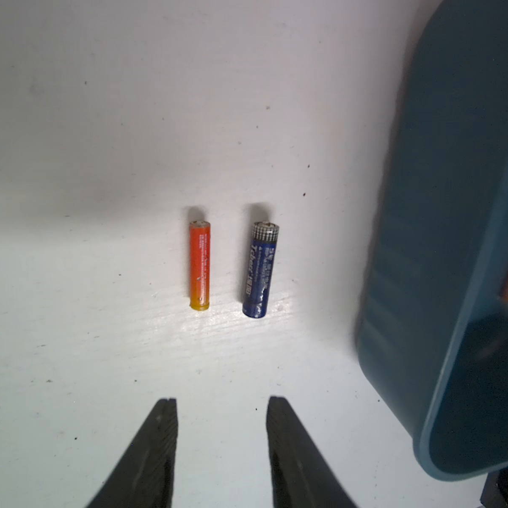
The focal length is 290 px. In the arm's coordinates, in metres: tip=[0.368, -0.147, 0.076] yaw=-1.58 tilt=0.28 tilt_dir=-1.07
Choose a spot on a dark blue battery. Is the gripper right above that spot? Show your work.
Dark blue battery: pixel (260, 270)
Where the gripper would land: (196, 308)
Offset right in the picture ≈ 0.032 m
Offset up in the picture ≈ 0.023 m
Picture right, in the arm's axes = (cos(yaw), sin(yaw)) = (cos(-1.58), sin(-1.58)) = (-0.009, -1.000)
Picture up, in the arm's axes = (-sin(yaw), cos(yaw)) = (1.000, -0.009)
Move = offset right × picture right + offset up × picture up = 0.032 × (-0.009, -1.000) + 0.023 × (1.000, -0.009) = (0.023, -0.032) m
New position = tip + move = (0.368, -0.147) + (0.023, -0.032) = (0.391, -0.179) m
Distance to move = √(0.023² + (-0.032)²) = 0.039 m
Lined up (within 0.02 m)? 0.039 ≥ 0.02, so no
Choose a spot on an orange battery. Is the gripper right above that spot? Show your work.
Orange battery: pixel (199, 266)
Where the gripper would land: (196, 308)
Offset right in the picture ≈ 0.002 m
Offset up in the picture ≈ 0.027 m
Picture right, in the arm's axes = (cos(yaw), sin(yaw)) = (cos(-1.58), sin(-1.58)) = (-0.009, -1.000)
Picture up, in the arm's axes = (-sin(yaw), cos(yaw)) = (1.000, -0.009)
Move = offset right × picture right + offset up × picture up = 0.002 × (-0.009, -1.000) + 0.027 × (1.000, -0.009) = (0.027, -0.002) m
New position = tip + move = (0.368, -0.147) + (0.027, -0.002) = (0.395, -0.149) m
Distance to move = √(0.027² + (-0.002)²) = 0.027 m
Lined up (within 0.02 m)? 0.027 ≥ 0.02, so no
